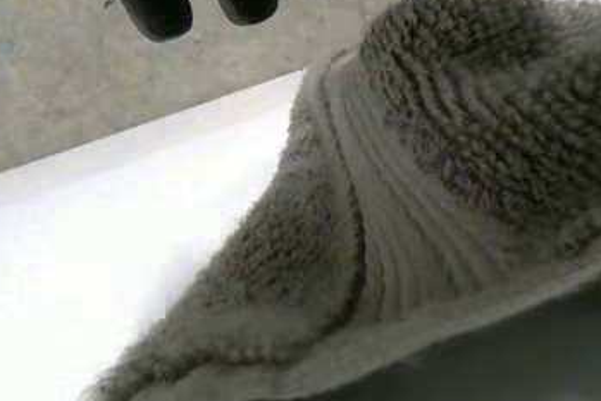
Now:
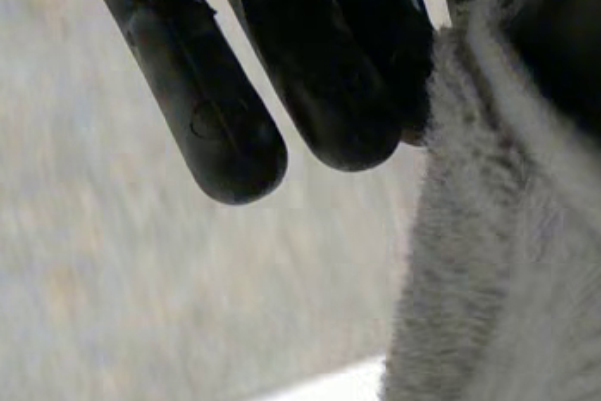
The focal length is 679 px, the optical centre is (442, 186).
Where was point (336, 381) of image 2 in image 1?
[278, 80]
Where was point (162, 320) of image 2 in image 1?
[68, 7]
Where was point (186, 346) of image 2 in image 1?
[101, 39]
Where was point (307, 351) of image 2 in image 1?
[244, 51]
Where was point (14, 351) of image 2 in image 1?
out of view
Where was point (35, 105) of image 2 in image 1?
out of view
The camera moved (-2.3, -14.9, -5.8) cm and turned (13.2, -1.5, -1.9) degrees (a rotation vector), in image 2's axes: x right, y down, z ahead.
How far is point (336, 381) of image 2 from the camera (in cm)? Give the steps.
Same point in image 1: (278, 80)
Lens distortion: small
With the camera's turn undone = (278, 80) rotated by (-13.2, 1.5, 1.9) degrees = (299, 233)
Parallax in y = 233 - 381 = -148 px
Pixels from centre = 233 - 186 = 47 px
Depth = (focal length * move down - pixels from centre * move ahead) / parallax = (679 * (-14.9) - 47 * (-5.8)) / (-148) = (-10117.1 - (-272.6)) / (-148) = -9844.5 / (-148) = 66.5 cm
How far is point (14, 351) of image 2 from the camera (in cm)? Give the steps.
Same point in image 1: out of view, so can't triangulate
Estimated depth: about 57.2 cm
